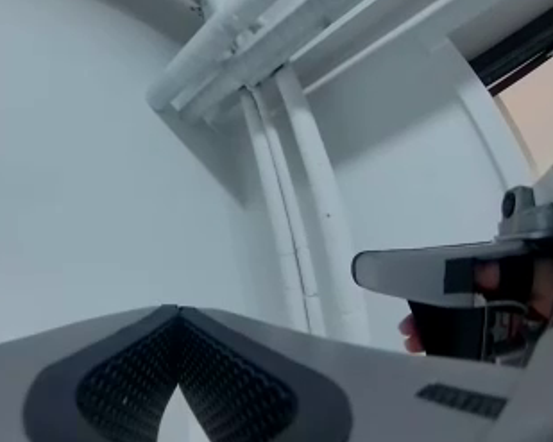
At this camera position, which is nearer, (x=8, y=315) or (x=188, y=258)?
(x=8, y=315)

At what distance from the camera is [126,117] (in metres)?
0.90

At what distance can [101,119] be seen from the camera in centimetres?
79.7

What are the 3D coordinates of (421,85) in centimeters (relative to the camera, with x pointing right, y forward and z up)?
(59.2, 98.7, 49.2)

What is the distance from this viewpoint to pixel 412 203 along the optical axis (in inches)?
39.54

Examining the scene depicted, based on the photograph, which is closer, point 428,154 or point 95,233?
point 95,233

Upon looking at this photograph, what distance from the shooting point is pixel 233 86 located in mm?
1079

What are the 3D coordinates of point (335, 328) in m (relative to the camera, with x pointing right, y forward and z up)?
(0.197, 0.891, -0.340)

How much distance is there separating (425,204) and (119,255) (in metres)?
1.05

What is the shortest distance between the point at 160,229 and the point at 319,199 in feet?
1.85

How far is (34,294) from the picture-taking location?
0.50m

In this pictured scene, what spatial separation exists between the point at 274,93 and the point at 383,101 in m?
0.52

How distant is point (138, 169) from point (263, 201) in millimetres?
630

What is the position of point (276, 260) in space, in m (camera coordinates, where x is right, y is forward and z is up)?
(0.003, 1.259, -0.178)

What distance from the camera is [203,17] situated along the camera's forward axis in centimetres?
128.9

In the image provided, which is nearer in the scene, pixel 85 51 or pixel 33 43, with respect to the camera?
pixel 33 43

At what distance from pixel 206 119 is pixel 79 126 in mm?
756

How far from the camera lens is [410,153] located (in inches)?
39.82

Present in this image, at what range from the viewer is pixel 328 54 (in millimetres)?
1158

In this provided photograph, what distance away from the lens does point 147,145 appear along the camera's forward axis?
0.96 m

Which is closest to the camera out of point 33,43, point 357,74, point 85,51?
point 33,43

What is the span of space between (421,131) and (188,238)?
0.97 m

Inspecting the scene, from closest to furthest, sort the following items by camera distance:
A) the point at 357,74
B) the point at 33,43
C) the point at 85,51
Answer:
the point at 33,43 < the point at 85,51 < the point at 357,74
